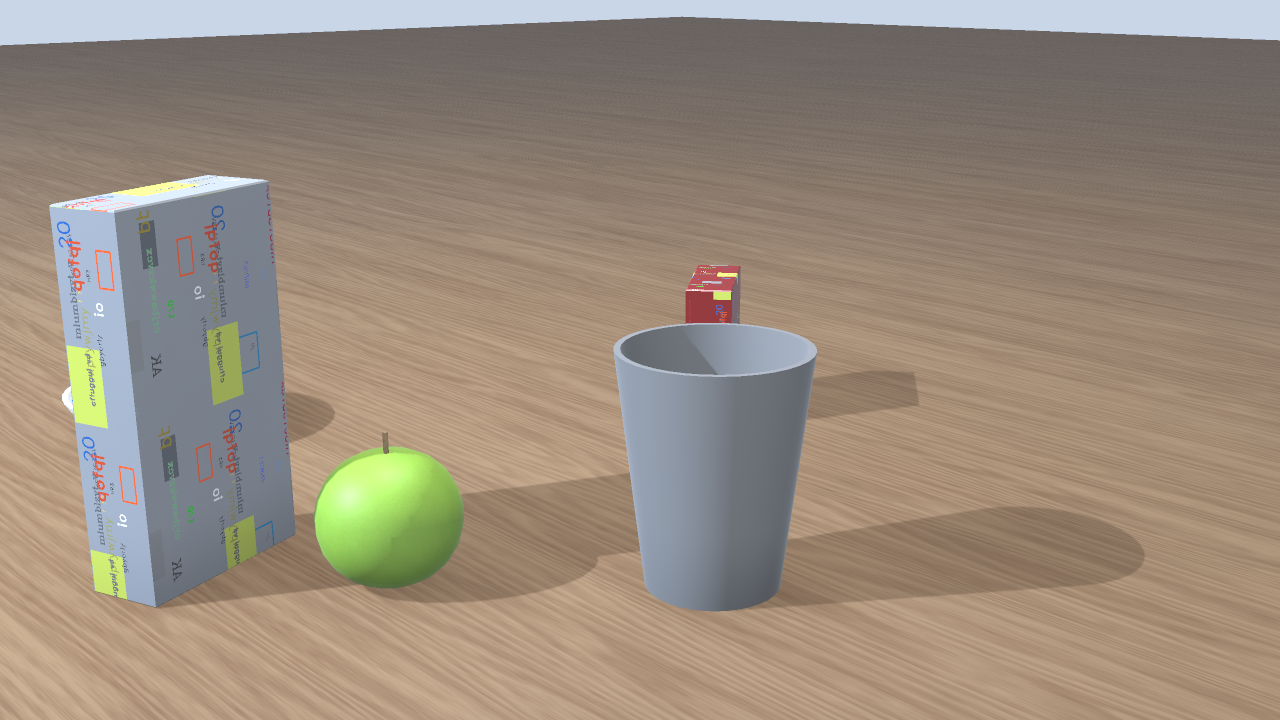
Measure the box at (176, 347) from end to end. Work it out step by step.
Real size ~ 18.5 cm
Opposite edges: (158, 184), (204, 581)
Size in pixels = sqrt((204 - 158)**2 + (581 - 184)**2) = 400 px
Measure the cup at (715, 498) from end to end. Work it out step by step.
Real size ~ 13.6 cm
Opposite edges: (715, 323), (715, 610)
Size in pixels = 610 - 323 = 287 px
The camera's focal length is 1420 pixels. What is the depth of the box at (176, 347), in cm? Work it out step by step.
Depth = focal length * real size / size in pixels = 1420 * 18.5 / 400 = 65.7 cm
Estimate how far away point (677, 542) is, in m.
0.628
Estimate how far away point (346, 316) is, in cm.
116.2
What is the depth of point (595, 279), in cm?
129.2
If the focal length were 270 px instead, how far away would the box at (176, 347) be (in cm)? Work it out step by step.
Depth = focal length * real size / size in pixels = 270 * 18.5 / 400 = 12.5 cm
